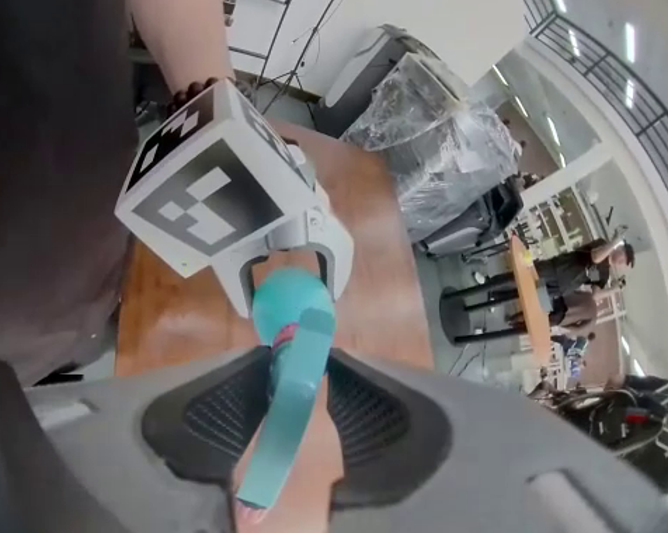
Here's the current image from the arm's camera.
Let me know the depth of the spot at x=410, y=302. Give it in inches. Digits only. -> 19.3
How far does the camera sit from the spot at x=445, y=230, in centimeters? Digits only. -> 145.0
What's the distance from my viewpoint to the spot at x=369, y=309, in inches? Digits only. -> 16.6
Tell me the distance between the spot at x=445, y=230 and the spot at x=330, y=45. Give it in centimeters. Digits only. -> 162.5
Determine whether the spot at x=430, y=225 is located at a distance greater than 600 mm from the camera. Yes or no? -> yes
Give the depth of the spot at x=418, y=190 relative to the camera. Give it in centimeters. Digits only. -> 82.4
